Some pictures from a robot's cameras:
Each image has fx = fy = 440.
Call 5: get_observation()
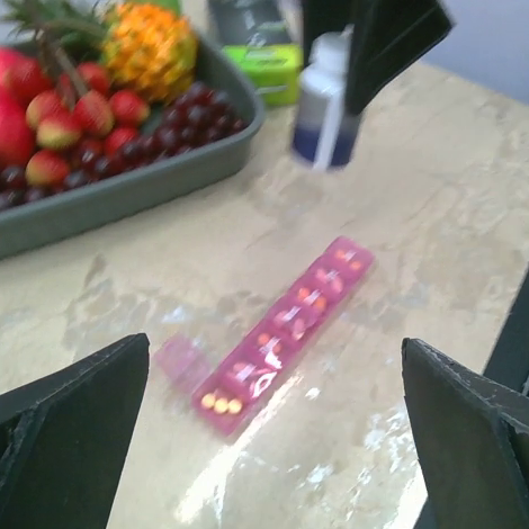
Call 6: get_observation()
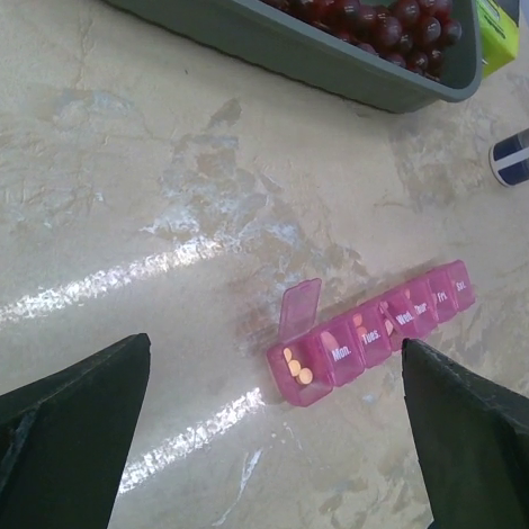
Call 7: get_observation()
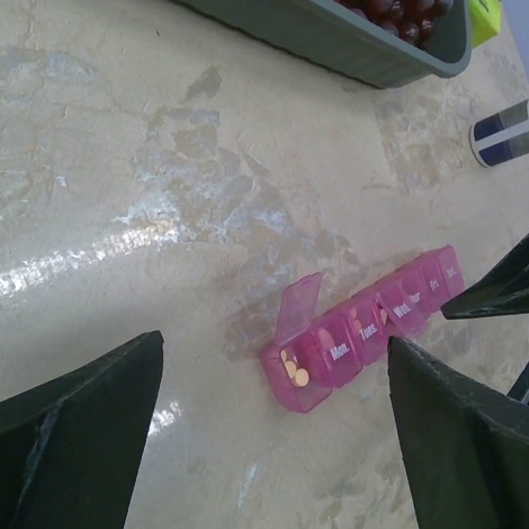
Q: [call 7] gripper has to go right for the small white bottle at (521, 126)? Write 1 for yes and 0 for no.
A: 1
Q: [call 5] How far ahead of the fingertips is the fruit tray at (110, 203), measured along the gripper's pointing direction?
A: 0.227 m
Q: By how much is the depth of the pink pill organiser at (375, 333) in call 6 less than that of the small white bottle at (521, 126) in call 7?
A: 0.122 m
